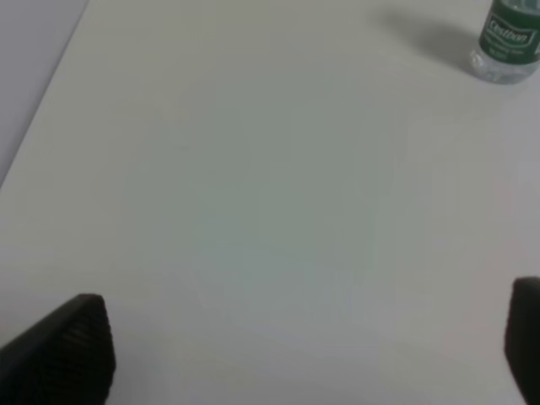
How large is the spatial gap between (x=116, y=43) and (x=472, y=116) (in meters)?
0.36

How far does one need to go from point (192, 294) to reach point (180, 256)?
0.03 m

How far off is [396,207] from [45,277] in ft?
0.86

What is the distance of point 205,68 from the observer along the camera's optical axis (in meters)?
0.51

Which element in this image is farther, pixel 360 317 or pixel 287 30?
pixel 287 30

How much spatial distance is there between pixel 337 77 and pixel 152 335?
29.6cm

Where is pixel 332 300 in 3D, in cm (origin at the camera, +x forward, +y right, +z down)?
(34.5, 4.2, 6.9)

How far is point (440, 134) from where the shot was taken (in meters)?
0.44

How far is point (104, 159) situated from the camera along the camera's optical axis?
438 mm

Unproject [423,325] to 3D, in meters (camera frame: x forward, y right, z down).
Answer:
(0.332, 0.099, 0.081)

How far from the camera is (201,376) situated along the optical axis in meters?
0.32

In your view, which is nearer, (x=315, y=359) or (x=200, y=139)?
(x=315, y=359)

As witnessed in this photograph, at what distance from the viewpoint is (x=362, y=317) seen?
33.6cm

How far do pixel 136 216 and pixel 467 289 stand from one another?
0.24m

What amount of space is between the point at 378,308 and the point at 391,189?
10.5 cm

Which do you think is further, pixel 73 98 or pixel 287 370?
pixel 73 98

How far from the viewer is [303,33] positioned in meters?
0.54

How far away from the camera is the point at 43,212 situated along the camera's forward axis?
0.40 metres

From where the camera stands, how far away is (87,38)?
554 millimetres

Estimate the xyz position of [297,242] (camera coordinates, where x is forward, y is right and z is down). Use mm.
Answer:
(376, 21, 32)

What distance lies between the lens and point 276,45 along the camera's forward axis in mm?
530
